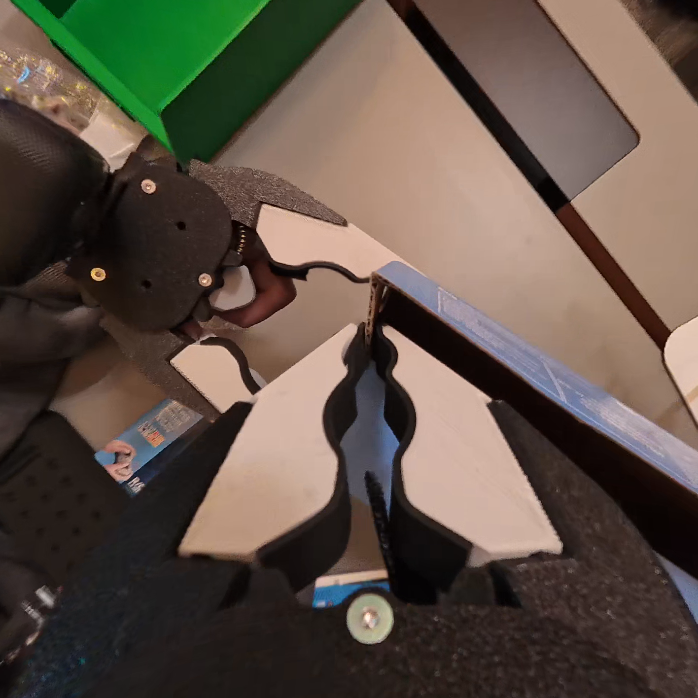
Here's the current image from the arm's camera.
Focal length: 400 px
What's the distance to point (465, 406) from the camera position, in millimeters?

About 91 millimeters from the camera.

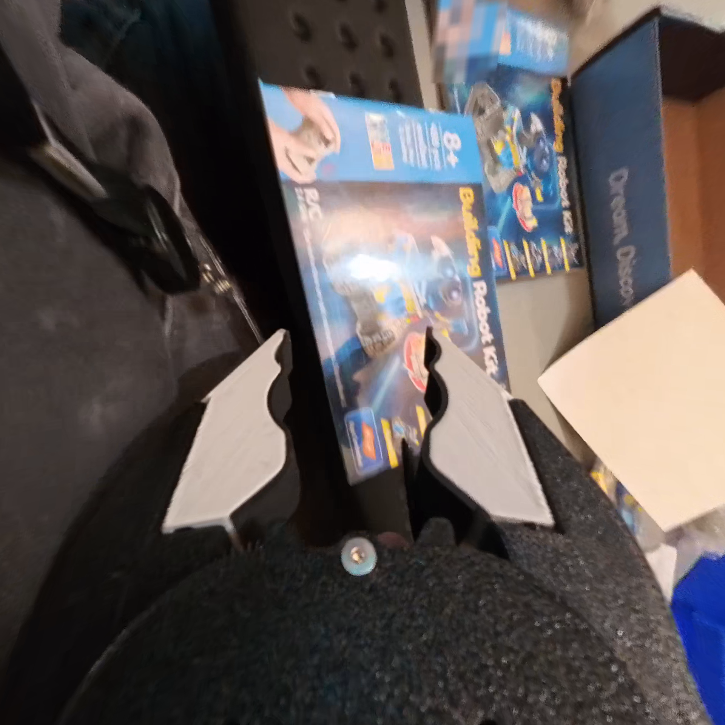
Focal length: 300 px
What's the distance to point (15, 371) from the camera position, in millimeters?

About 62 millimeters from the camera.

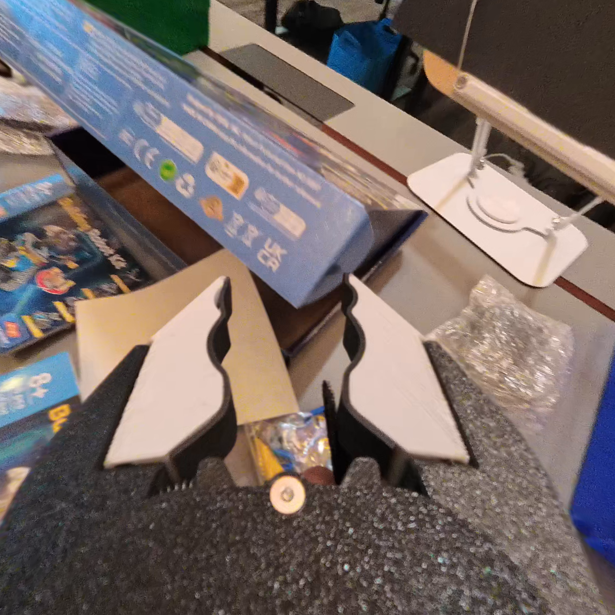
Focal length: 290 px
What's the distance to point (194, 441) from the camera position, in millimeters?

About 63 millimeters from the camera.

